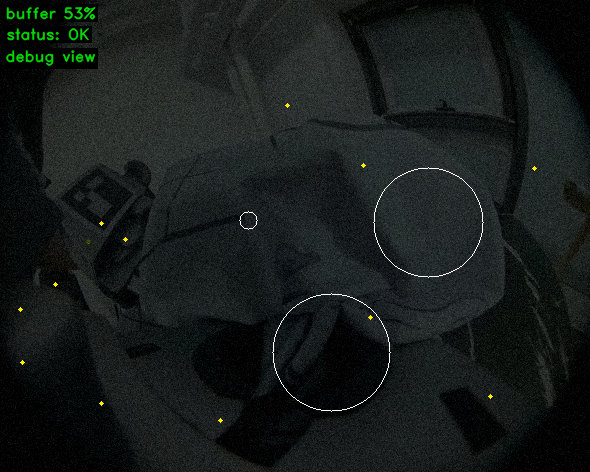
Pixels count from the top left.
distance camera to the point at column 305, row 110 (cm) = 74.8
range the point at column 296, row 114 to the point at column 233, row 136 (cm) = 67.6
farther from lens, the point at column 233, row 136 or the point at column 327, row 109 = point at column 233, row 136
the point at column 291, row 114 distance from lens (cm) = 83.7
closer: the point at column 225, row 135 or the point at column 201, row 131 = point at column 201, row 131
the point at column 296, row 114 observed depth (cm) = 80.4
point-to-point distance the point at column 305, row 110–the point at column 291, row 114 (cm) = 14.7
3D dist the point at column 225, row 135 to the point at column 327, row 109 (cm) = 94.1
